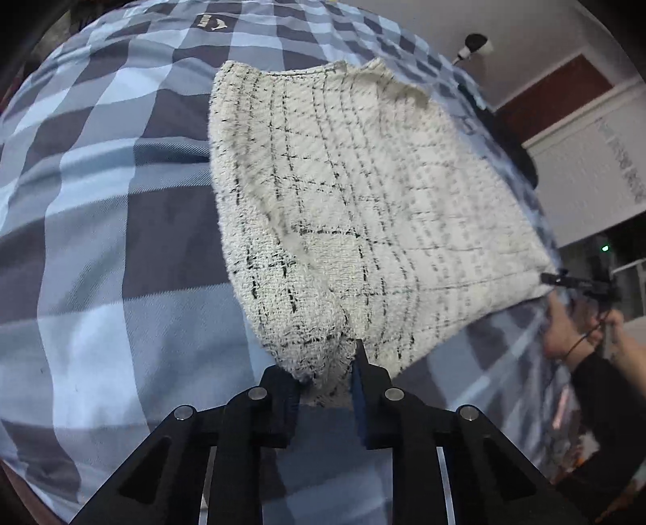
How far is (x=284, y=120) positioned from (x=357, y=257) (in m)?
0.135

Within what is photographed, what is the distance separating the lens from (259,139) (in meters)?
0.153

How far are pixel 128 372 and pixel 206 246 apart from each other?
0.096 meters

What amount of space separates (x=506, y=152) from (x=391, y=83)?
65.7 centimetres

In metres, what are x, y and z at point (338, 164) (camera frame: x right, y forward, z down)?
(0.009, 0.181, -0.090)

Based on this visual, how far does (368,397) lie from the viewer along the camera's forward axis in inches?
3.11

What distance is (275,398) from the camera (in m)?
0.077

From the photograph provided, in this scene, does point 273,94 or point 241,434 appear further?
point 273,94

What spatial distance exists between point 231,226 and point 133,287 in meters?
0.081

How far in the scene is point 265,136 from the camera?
159 mm

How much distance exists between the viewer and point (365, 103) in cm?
22.7

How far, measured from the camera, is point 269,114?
172mm

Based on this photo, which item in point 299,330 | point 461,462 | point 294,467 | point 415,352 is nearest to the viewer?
point 461,462

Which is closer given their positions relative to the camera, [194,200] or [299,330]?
[299,330]

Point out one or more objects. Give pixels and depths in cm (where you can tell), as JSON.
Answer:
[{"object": "blue-and-grey plaid bedspread", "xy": [101, 242]}, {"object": "cream checked cloth", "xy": [363, 210], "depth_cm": 17.3}]

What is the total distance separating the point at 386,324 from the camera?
15.1 centimetres

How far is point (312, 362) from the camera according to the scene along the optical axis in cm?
10.2

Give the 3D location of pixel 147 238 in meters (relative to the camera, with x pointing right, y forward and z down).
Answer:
(-0.116, 0.129, -0.027)
